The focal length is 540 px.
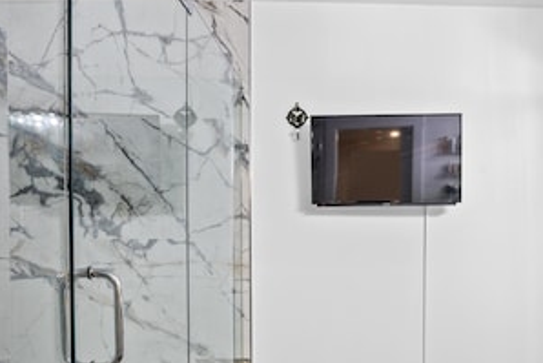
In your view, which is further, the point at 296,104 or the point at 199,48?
the point at 296,104

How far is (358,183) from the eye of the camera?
269cm

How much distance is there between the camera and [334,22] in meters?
2.90

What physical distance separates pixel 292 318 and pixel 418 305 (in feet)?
2.15

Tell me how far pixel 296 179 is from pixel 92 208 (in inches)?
57.9

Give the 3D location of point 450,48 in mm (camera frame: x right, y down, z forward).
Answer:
(943, -687, 2820)

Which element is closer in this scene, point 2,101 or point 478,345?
point 2,101

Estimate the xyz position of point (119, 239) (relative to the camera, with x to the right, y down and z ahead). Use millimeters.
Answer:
(-426, 177, 1640)

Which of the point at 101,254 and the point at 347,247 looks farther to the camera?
the point at 347,247

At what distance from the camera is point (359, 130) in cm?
274

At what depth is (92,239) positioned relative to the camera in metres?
1.48

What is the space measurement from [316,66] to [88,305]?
1.85 metres

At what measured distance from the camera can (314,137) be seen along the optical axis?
2772 mm

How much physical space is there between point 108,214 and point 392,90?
174 centimetres

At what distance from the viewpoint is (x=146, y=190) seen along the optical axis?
182 centimetres

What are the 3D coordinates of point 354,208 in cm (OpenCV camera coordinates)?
(43, 14, 277)

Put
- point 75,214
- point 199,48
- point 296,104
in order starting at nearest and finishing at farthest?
point 75,214 < point 199,48 < point 296,104

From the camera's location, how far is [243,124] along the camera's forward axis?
2.85 m

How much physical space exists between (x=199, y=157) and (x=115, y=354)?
996mm

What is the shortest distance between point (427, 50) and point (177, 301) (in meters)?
1.81

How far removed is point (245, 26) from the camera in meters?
2.93

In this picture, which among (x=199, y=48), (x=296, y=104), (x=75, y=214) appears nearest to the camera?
(x=75, y=214)

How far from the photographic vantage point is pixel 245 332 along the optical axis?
2717 millimetres
